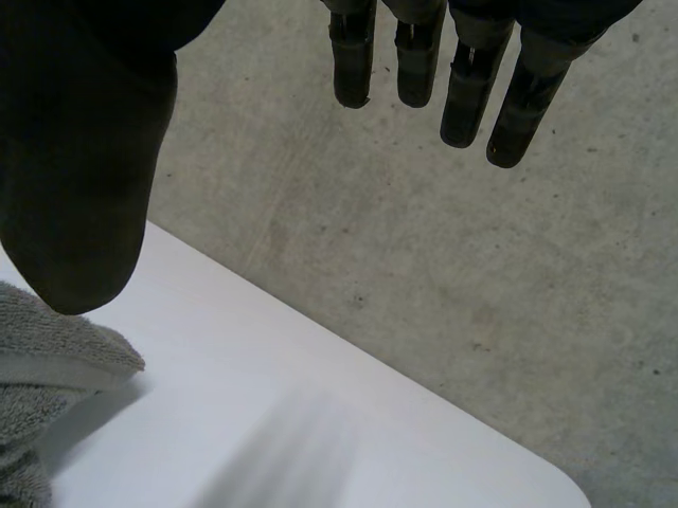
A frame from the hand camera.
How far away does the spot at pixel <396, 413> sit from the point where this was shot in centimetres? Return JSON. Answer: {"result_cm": 58.6}
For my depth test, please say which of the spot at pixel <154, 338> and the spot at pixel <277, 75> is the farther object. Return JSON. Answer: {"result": "spot at pixel <277, 75>"}
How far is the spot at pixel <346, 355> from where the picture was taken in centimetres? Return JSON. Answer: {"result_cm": 67.9}
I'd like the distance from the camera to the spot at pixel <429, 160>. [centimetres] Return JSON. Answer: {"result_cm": 64.9}
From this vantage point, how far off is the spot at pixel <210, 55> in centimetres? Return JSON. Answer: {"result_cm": 72.1}
